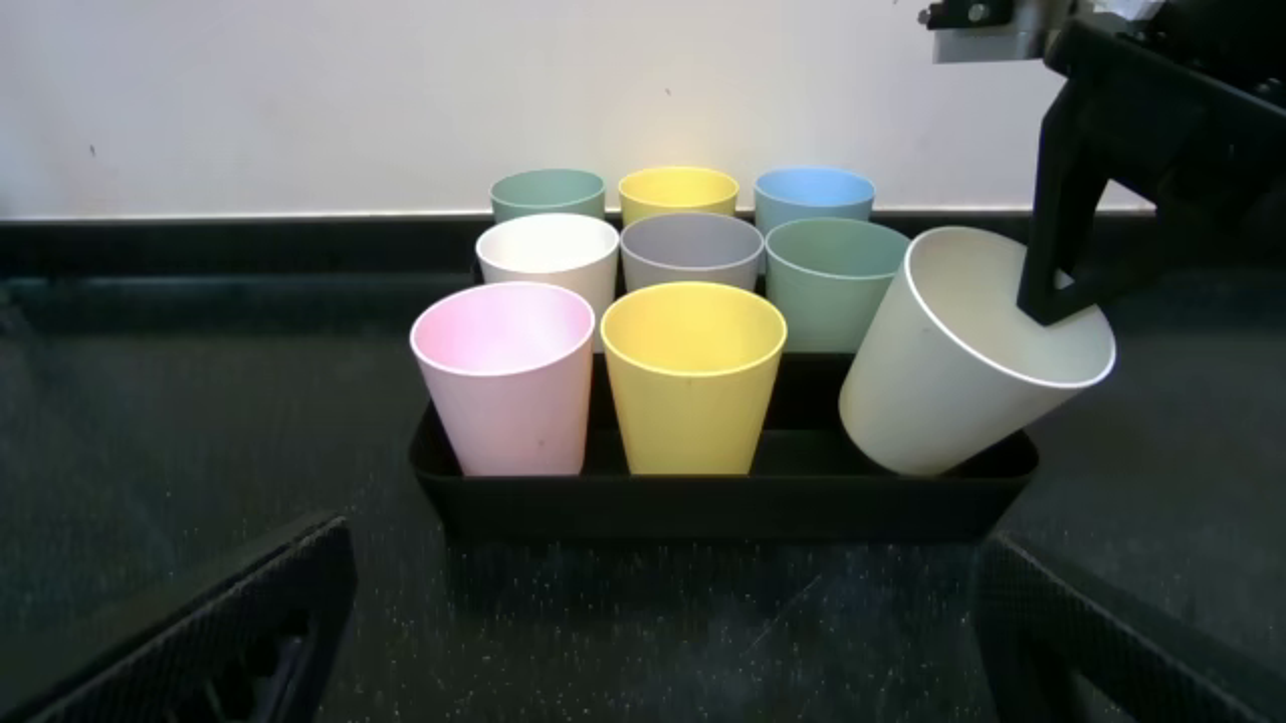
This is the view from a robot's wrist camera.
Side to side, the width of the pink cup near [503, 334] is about 6.5 centimetres.
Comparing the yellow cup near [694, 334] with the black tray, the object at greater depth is the yellow cup.
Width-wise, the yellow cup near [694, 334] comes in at 6.4 centimetres.
